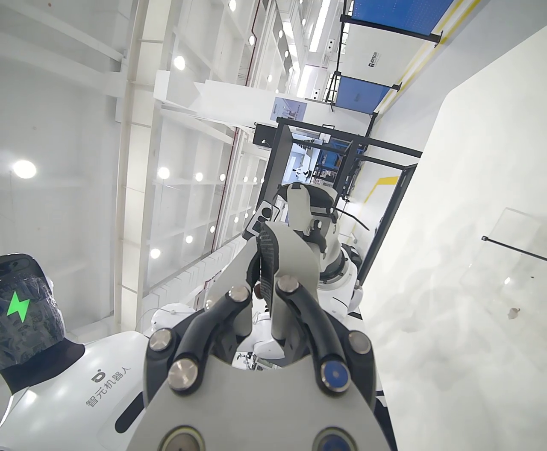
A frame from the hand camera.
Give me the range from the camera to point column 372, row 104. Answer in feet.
12.6 feet
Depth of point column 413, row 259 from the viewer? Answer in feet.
1.4 feet
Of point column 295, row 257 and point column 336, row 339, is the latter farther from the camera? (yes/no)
no
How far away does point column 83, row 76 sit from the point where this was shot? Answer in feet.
6.9 feet
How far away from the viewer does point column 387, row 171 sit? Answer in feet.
8.3 feet
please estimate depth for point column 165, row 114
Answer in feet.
9.9 feet
